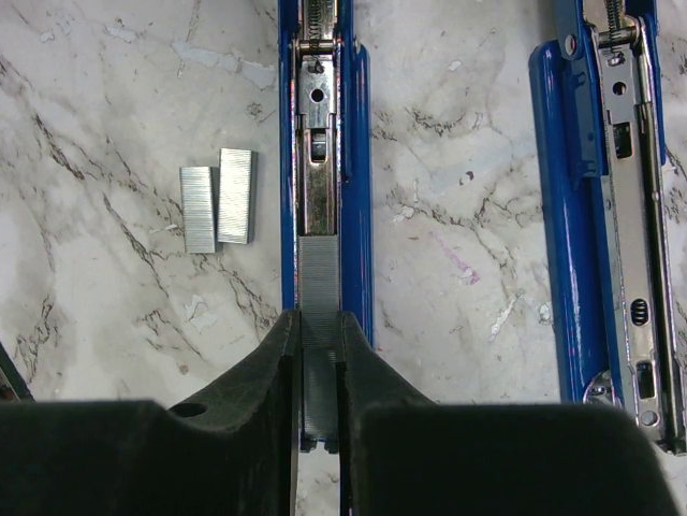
Prompt: How far would I have to move to get from point x=269, y=488 to point x=86, y=120 in a straight line? Report lengths in metres.
Response: 0.168 meters

Prompt: how far is point x=342, y=340 from point x=517, y=332 in real life
Report lengths in metres.
Response: 0.097 meters

Prompt: Less than 0.03 meters between the lens and point x=269, y=488? Write 1 for yes and 0 for no.
Response: 0

Prompt: Compare the depth of point x=512, y=116 and point x=206, y=407. Which is farther?
Response: point x=512, y=116

Prompt: Depth reading at point x=86, y=120? Report lengths in metres.
Response: 0.181 meters

Prompt: whats closer to the camera point x=342, y=340 or point x=517, y=332
Response: point x=342, y=340

Prompt: Judge whether point x=141, y=138 lies more than 0.13 meters away from the camera. Write 1 for yes and 0 for no.
Response: 1

